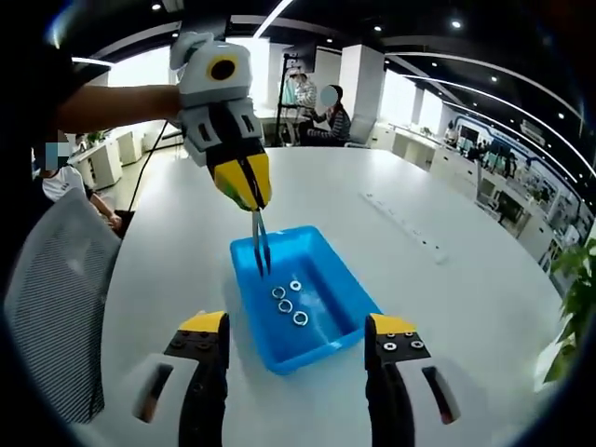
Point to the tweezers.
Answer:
[265, 244]

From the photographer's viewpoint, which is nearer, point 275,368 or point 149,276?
point 275,368

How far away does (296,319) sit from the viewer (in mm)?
215

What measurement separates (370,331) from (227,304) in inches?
7.50

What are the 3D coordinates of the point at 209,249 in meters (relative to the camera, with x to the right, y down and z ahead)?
(-0.147, 0.034, 0.296)

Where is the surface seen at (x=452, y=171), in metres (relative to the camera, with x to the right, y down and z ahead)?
(1.822, -0.671, 1.761)

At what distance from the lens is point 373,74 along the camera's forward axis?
3.118 meters

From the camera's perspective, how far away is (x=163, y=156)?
9.572 ft

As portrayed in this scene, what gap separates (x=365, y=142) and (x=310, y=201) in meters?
2.125

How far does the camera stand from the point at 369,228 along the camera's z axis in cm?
38.2

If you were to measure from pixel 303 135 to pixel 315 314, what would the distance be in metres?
2.329

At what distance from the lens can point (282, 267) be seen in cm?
27.8

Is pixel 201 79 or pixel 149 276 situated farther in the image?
pixel 149 276

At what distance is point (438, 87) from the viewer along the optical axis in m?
3.525

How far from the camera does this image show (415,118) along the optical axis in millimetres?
4297

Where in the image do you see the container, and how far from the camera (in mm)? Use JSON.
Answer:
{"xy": [335, 280], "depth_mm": 240}

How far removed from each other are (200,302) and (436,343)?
320mm

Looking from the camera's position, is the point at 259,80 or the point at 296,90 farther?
the point at 259,80

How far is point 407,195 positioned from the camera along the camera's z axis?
0.545 meters
